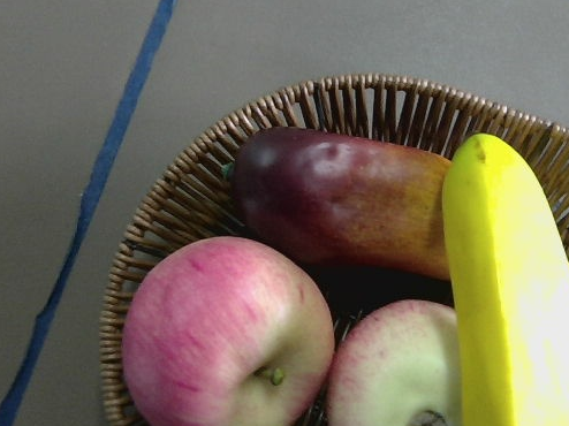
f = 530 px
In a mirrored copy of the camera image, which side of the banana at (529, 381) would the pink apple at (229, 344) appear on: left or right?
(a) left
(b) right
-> b
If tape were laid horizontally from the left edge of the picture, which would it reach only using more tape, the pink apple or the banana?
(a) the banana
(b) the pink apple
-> a
